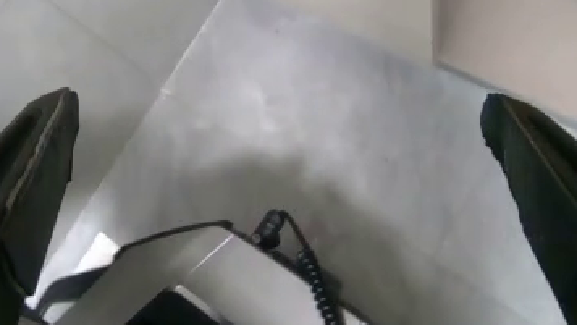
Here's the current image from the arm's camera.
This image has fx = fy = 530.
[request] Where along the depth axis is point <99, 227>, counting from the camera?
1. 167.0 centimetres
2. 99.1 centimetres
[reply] 2
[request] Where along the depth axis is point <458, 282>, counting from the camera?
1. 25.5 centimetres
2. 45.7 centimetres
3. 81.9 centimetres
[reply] 3
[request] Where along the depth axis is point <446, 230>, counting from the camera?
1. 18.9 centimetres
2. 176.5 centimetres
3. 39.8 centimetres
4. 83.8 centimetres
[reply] 4
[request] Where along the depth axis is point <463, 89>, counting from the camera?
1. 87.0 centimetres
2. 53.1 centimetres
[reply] 1
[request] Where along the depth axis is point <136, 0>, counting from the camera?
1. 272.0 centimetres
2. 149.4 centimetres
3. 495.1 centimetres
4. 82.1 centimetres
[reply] 4
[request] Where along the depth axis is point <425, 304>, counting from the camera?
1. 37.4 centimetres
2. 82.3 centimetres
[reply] 2
